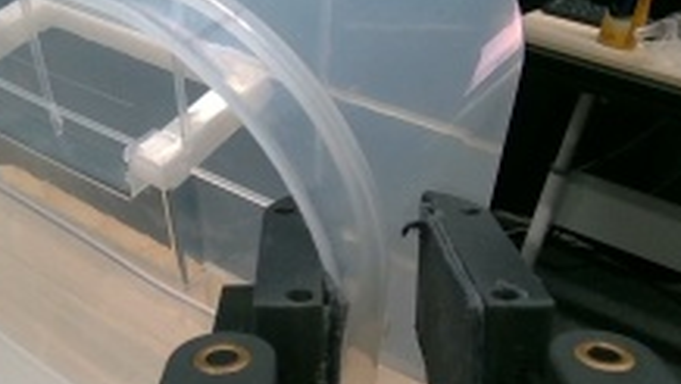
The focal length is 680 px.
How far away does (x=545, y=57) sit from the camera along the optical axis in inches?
40.33

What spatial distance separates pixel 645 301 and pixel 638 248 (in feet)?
1.176

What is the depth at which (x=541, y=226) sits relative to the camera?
1640mm

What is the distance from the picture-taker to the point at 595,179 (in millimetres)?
1595

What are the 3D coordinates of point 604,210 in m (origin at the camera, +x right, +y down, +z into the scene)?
(0.610, 0.044, 1.593)

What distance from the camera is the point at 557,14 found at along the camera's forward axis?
4.356 ft

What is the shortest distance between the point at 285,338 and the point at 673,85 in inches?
40.01

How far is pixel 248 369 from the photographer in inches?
2.74

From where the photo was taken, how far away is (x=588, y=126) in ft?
5.401

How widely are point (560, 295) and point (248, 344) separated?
1.860 meters

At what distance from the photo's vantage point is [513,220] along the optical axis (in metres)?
2.066

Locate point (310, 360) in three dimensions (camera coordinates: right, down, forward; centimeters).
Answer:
(-0.4, 2.0, 8.0)

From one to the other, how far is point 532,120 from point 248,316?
1920 mm

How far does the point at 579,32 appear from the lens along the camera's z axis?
1221mm

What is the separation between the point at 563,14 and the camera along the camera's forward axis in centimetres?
132.7

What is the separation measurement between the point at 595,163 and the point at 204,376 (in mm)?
1817

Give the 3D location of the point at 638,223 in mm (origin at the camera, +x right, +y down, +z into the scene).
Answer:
(676, 72, 1564)
